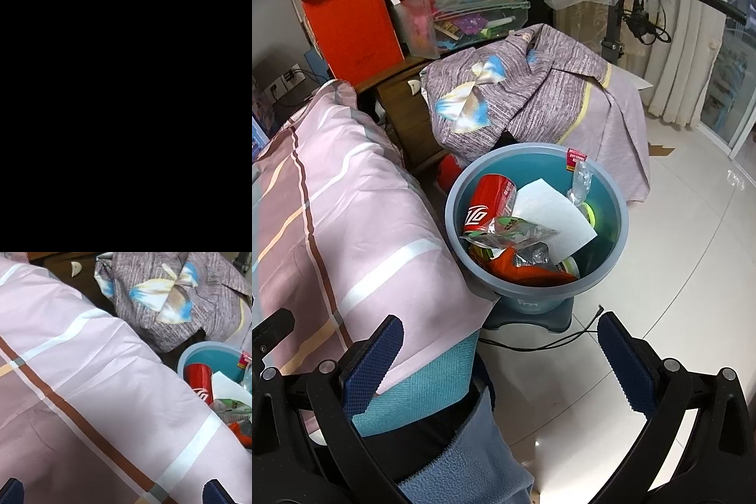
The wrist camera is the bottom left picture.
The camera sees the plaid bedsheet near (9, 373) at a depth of 0.22 m.
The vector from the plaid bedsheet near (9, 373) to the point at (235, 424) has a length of 0.31 m.
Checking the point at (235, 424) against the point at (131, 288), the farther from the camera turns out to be the point at (131, 288).
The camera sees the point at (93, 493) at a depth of 0.15 m.
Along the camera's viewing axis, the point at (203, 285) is 0.43 m out.
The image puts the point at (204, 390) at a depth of 0.33 m.
